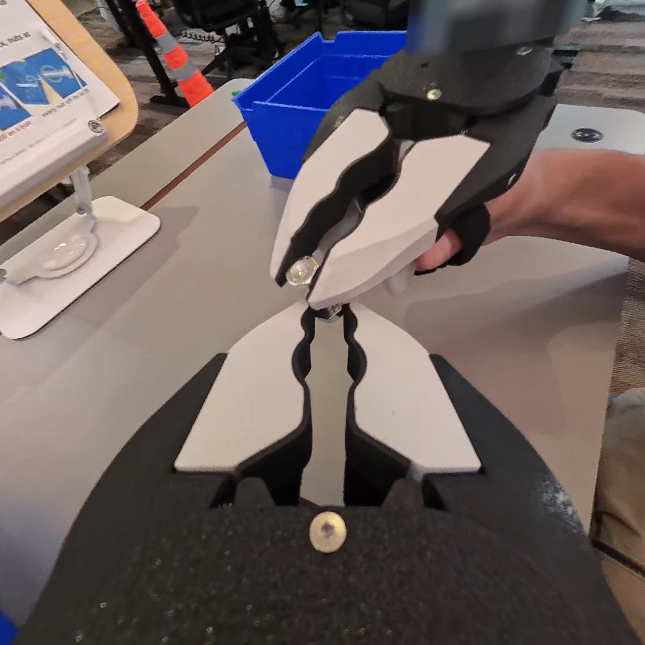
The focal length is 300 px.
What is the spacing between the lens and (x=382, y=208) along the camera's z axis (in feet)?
0.375

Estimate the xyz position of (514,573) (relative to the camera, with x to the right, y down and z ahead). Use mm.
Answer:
(29, 38, 43)

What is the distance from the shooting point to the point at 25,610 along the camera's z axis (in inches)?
8.34

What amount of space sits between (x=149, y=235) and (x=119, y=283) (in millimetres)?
80

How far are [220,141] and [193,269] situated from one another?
0.996 ft

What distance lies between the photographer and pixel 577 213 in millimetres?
193

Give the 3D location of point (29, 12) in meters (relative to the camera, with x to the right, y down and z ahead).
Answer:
(-0.272, -0.288, 0.289)

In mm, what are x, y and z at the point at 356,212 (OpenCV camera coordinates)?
(19, -59, 160)

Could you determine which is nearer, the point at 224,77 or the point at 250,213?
the point at 250,213

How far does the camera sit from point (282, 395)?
80 millimetres

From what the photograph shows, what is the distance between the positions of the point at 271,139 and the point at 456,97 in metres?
0.325

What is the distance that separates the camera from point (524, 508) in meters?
0.054

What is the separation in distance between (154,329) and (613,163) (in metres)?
0.409

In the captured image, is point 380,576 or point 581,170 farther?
point 581,170

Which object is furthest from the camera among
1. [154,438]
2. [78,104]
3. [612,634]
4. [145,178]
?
[145,178]

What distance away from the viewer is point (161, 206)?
453 millimetres

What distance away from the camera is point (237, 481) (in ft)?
0.203

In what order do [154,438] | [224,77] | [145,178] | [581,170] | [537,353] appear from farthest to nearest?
[224,77]
[145,178]
[537,353]
[581,170]
[154,438]

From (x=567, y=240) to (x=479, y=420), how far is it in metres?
0.223

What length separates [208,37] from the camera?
300.7 centimetres

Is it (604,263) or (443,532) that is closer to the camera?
(443,532)

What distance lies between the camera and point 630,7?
2.166 metres

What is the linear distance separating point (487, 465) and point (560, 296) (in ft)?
0.926
